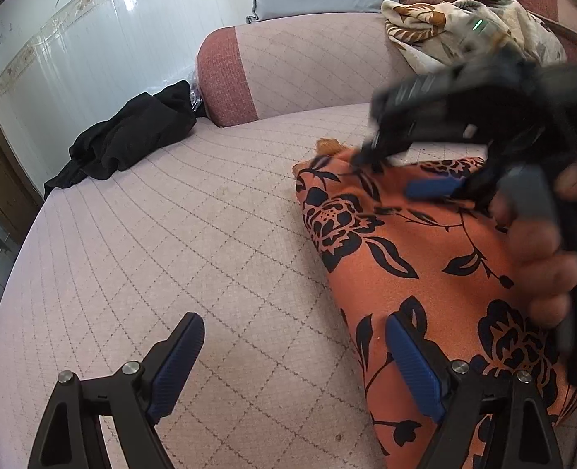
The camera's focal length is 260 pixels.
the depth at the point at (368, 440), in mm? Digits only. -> 107
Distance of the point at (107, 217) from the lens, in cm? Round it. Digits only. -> 31
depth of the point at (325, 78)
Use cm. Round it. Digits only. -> 44
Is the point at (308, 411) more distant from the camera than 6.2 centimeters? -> Yep
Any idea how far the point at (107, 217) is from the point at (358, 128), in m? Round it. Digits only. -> 0.40
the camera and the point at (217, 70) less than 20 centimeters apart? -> Nope
